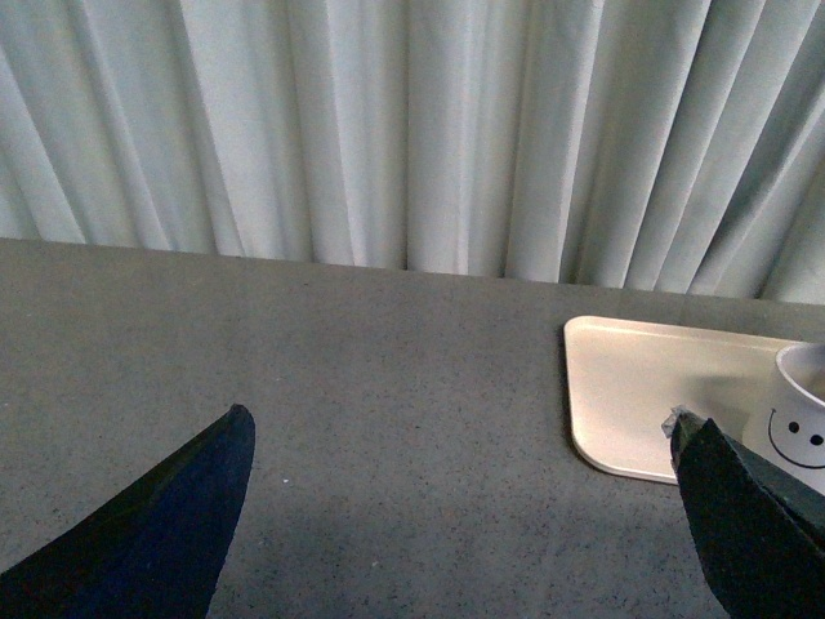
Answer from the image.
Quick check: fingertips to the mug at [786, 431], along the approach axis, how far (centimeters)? 20.3 cm
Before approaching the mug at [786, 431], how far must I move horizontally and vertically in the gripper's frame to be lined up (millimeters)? right: 266 mm, then down: 189 mm
